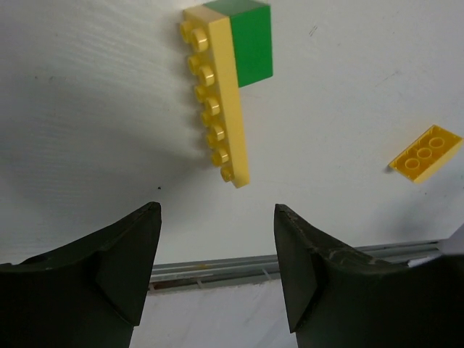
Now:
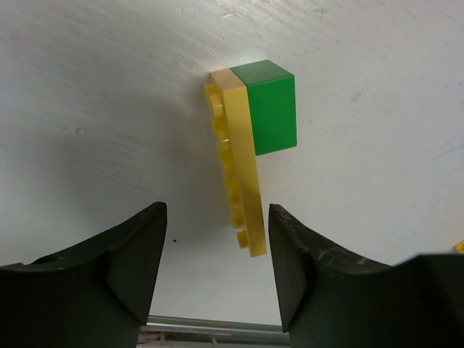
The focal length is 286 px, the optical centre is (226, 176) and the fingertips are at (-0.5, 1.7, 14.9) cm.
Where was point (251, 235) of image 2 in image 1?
[236, 166]
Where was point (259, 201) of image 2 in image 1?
[242, 132]
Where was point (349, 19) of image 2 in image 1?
out of view
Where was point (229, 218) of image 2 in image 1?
[210, 157]
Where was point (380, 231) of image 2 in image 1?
[334, 158]
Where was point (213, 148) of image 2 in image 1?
[191, 89]
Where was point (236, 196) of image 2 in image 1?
[220, 131]
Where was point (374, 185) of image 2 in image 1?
[329, 116]
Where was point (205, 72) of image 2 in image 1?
[178, 9]
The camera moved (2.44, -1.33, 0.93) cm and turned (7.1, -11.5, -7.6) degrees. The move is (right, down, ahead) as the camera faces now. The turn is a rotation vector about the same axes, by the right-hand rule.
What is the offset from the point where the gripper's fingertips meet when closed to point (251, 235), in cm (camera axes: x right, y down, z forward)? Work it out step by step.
Match in image 1: (236, 166)
Lens distortion: small
Corrected for the turn = (236, 166) rotated by (-7.1, 11.5, 7.6) degrees = (294, 207)
Parallax in x = 294 - 251 = 43 px
Pixels from centre = 294 - 226 = 68 px
Depth = (focal length * move right - pixels from centre * move ahead) / parallax = (286 * 2.44 - 68 * 0.93) / 43 = (697.84 - 63.24) / 43 = 634.6 / 43 = 14.8 cm
Right of the camera = (x - centre x) * depth / focal length = (251 - 226) * 14.8 / 286 = 1.3 cm
Down from the camera = (y - centre y) * depth / focal length = (235 - 176) * 14.8 / 286 = 3.1 cm
From the fingertips = (right, down, depth) - fingertips = (1.3, 3.1, 14.8) - (-0.5, 1.7, 14.9) = (1.8, 1.4, -0.1) cm
Between the fingers? yes
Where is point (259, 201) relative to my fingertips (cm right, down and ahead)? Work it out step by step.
Match in image 1: (242, 132)
Lens distortion: small
Corrected for the turn = (242, 132) rotated by (-7.1, 11.5, 7.6) degrees = (304, 173)
Parallax in x = 304 - 259 = 45 px
Pixels from centre = 304 - 226 = 78 px
Depth = (focal length * move right - pixels from centre * move ahead) / parallax = (286 * 2.44 - 78 * 0.93) / 45 = (697.84 - 72.54) / 45 = 625.3 / 45 = 13.9 cm
Right of the camera = (x - centre x) * depth / focal length = (259 - 226) * 13.9 / 286 = 1.6 cm
Down from the camera = (y - centre y) * depth / focal length = (201 - 176) * 13.9 / 286 = 1.2 cm
From the fingertips = (right, down, depth) - fingertips = (1.6, 1.2, 13.9) - (-0.5, 1.7, 14.9) = (2.1, -0.5, -1.0) cm
Between the fingers? maybe
